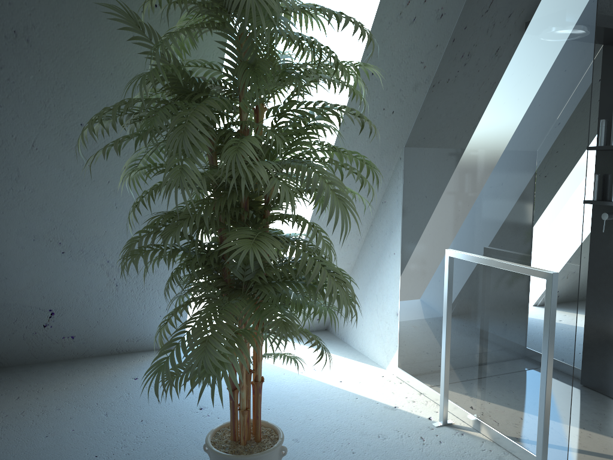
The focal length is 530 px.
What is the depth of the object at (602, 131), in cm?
286.8
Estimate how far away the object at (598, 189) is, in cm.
291.8
